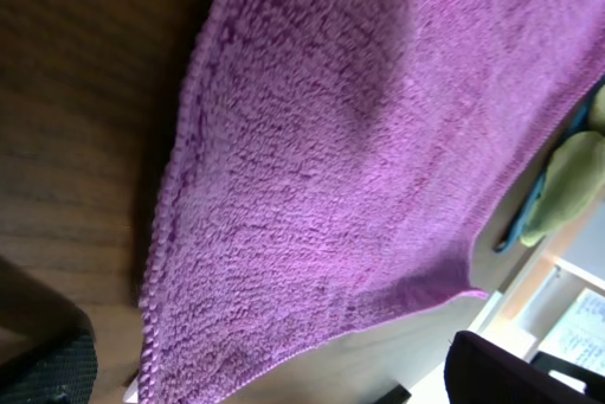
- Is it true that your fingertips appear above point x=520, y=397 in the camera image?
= yes
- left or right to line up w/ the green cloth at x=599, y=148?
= right
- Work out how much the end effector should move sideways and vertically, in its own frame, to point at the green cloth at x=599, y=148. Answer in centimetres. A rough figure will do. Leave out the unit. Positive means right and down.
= (32, 3)
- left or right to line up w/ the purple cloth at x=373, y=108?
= right
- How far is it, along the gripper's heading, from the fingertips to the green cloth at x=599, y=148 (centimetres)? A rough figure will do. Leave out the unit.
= 29
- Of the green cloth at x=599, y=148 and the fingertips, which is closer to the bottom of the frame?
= the fingertips
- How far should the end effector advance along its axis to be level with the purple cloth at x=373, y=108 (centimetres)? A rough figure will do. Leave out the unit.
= 5
